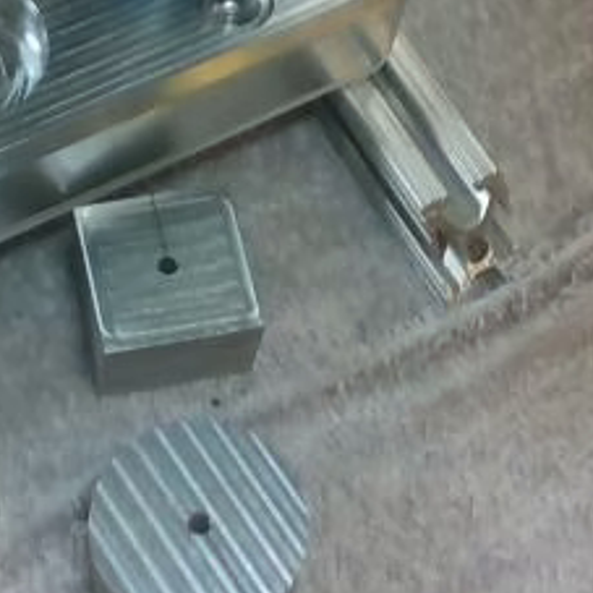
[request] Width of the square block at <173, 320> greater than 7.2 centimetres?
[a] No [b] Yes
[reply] a
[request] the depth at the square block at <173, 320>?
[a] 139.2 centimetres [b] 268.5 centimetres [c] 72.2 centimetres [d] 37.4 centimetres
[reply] d
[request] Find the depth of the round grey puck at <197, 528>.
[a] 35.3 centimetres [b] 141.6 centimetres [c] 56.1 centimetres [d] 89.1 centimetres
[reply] a
